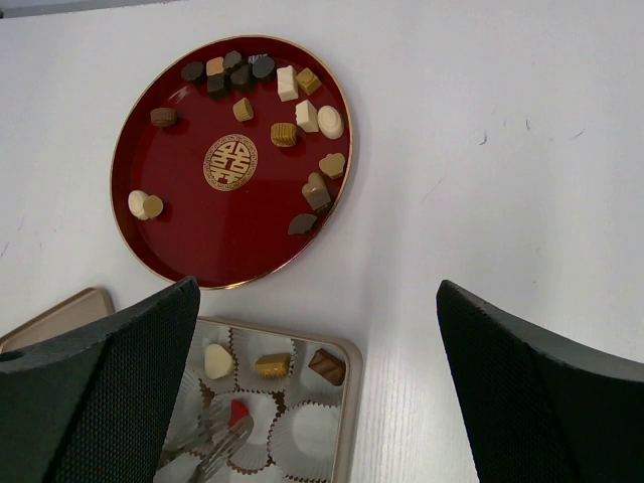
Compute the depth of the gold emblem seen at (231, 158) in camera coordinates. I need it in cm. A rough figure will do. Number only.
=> 46
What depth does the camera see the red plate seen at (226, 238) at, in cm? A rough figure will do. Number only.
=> 44
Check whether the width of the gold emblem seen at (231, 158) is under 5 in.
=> Yes
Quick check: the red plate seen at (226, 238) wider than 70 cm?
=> No
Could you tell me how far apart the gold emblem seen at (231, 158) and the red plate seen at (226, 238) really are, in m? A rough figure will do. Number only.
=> 0.10
